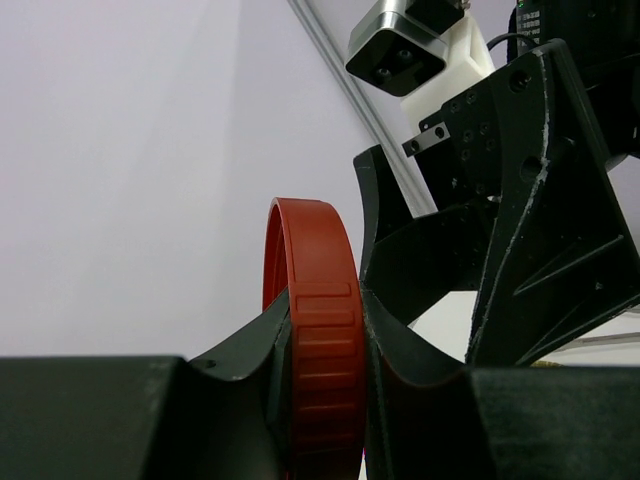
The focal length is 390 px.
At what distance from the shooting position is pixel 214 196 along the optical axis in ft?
2.296

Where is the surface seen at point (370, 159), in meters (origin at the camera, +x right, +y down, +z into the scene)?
(0.026, -0.047, 0.228)

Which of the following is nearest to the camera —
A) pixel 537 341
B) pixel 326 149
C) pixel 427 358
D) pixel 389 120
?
pixel 427 358

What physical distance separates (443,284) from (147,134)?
581 mm

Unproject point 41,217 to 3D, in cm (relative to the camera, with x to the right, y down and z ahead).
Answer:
(-40.4, -3.3, 55.0)

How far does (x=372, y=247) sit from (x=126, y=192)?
0.532 metres

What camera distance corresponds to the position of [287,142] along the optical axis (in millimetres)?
796

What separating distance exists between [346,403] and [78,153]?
2.081 feet

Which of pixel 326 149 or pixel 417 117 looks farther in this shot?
pixel 326 149

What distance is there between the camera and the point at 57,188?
56.3 centimetres

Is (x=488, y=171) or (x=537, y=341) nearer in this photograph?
(x=537, y=341)

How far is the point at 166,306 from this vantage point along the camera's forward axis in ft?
2.099

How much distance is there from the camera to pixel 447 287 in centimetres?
23.7

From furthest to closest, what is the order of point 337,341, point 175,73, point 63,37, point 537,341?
point 175,73 > point 63,37 > point 537,341 > point 337,341

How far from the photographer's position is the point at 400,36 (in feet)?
0.597

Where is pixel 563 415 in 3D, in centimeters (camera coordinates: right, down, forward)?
(1.9, 1.4, 3.1)

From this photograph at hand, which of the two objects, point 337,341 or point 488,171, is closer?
point 337,341

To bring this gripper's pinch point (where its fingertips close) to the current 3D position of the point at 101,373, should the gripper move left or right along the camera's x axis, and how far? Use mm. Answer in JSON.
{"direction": "left", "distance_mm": 21}

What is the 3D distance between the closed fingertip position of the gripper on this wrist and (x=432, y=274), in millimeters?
104

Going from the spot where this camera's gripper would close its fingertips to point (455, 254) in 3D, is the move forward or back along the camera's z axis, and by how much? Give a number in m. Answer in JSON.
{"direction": "forward", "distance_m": 0.074}

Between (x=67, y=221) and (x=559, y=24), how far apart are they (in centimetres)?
62.7

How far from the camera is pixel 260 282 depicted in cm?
73.9

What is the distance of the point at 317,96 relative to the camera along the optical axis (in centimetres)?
85.0

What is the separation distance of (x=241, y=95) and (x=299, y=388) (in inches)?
28.96

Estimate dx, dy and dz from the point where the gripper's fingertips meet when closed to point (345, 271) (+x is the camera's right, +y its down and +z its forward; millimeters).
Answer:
(5, -10, -37)

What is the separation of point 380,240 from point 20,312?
0.554 meters

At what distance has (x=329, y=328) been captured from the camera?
0.336 feet
